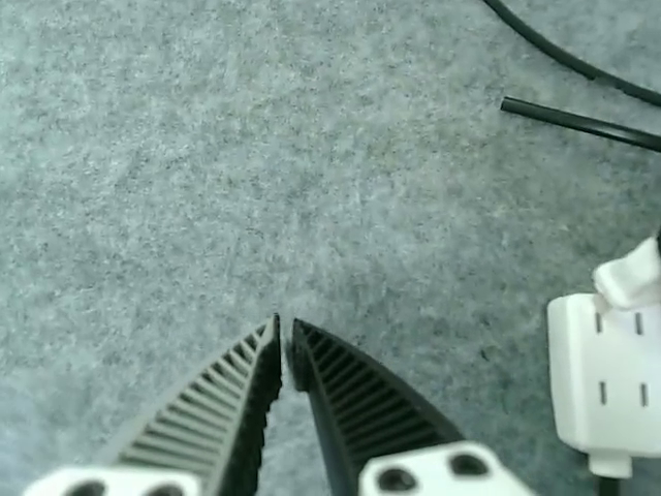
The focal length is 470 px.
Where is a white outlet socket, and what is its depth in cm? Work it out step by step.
Location: (609, 388)
Endpoints: (603, 306), (603, 475)
Apparent span = 475 - 306 = 169 px
Actual span: about 5.5 cm
Distance from the camera = focal length * actual span / apparent span = 470 * 5.5 / 169 = 15.3 cm
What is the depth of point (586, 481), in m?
0.157
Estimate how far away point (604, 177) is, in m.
0.182
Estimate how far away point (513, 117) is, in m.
0.191
